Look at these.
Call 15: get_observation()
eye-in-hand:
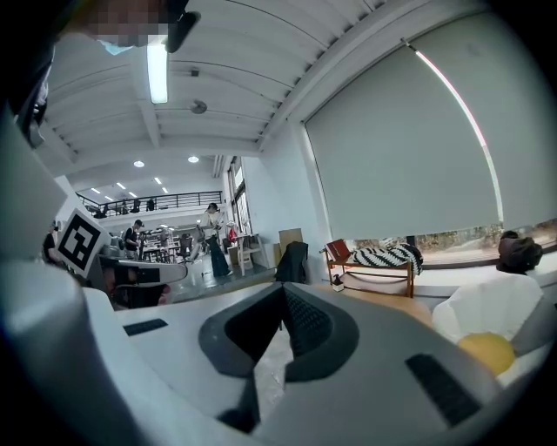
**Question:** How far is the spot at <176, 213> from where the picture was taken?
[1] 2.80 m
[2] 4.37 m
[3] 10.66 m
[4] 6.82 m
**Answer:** 2

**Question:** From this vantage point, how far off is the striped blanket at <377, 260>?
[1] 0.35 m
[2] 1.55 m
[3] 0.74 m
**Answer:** 3

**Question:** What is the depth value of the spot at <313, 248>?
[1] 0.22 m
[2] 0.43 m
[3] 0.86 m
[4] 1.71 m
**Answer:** 4

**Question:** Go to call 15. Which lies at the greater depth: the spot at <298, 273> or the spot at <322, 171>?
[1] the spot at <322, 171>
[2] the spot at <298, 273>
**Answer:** 1

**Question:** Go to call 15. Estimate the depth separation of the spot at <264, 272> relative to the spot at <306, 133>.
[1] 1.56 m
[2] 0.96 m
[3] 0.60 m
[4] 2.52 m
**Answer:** 3

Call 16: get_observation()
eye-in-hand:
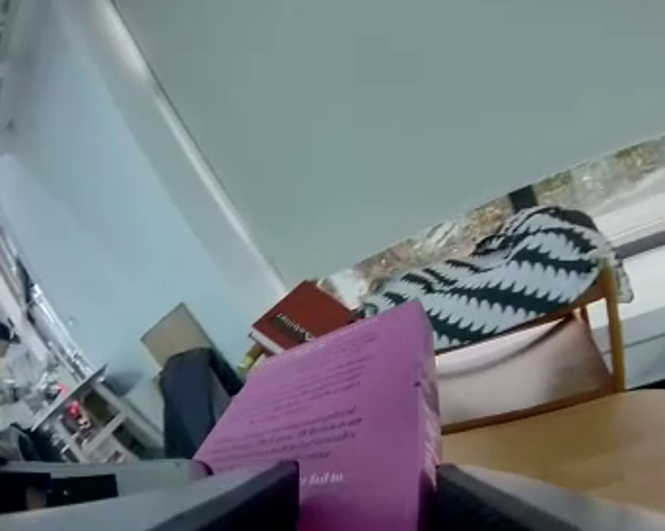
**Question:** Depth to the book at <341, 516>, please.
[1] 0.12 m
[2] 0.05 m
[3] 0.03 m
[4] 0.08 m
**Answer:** 4

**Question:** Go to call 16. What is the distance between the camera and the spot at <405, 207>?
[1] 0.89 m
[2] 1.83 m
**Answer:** 1

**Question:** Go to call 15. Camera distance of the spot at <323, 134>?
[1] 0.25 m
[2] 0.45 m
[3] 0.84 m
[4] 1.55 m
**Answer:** 4

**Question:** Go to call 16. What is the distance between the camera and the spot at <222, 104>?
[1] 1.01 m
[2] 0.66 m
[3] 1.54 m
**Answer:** 1

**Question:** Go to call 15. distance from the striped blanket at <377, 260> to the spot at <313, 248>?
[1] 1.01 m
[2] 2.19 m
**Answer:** 1

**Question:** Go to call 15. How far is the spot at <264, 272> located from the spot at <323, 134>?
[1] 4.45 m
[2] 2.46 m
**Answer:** 2

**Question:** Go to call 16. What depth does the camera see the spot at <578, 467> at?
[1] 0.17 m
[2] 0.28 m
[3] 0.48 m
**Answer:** 2

